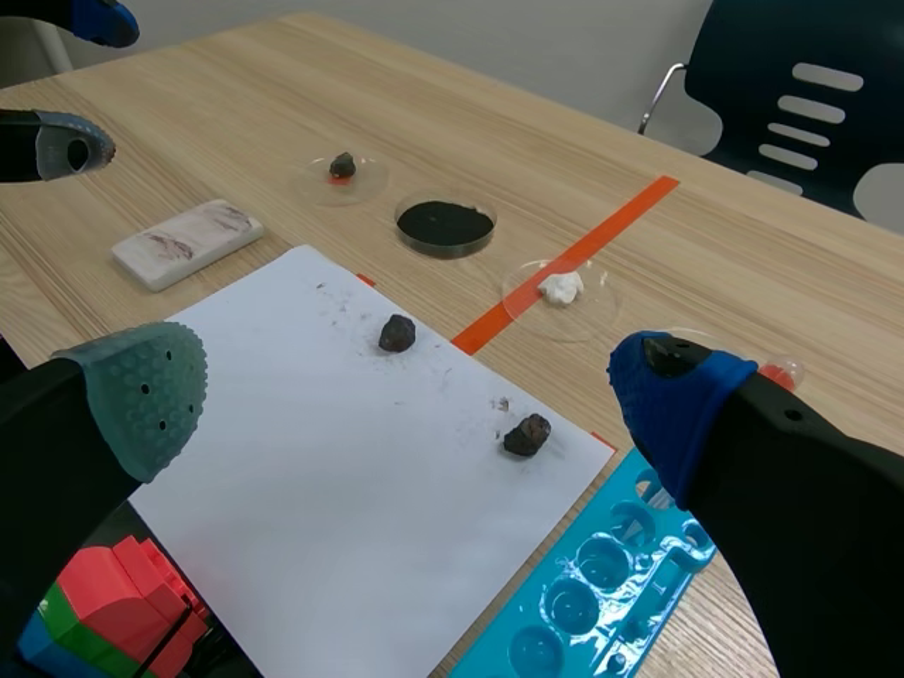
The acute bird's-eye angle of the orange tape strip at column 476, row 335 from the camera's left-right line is 47 degrees.
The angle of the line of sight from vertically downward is 43 degrees.
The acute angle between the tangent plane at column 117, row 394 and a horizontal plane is 83 degrees.
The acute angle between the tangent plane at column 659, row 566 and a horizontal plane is 20 degrees.
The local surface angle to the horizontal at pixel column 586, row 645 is 4 degrees.
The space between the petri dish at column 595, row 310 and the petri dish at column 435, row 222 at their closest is 0.04 meters.
